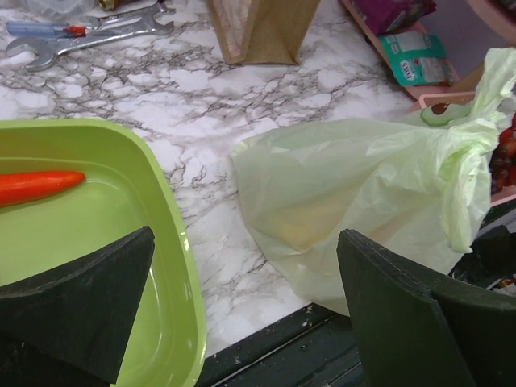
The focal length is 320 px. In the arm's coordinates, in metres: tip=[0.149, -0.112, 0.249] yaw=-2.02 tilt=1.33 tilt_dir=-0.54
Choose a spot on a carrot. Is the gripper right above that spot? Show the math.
Carrot: pixel (24, 187)
Spot straight below the gripper: (192, 288)
Offset right in the image ≈ -0.169 m
Offset up in the image ≈ 0.097 m
Image right, in the arm's axes = (cos(yaw), sin(yaw)) = (cos(-2.02), sin(-2.02)) = (-0.434, -0.901)
Image up, in the arm's axes = (-sin(yaw), cos(yaw)) = (0.901, -0.434)
Move = offset right × image right + offset up × image up = -0.169 × (-0.434, -0.901) + 0.097 × (0.901, -0.434) = (0.161, 0.110) m
Goal = tip + move = (0.149, -0.112) + (0.161, 0.110) = (0.310, -0.002) m
Length of the move = √(0.161² + 0.110²) = 0.195 m
Lined up (within 0.02 m)? 0.195 ≥ 0.02, so no
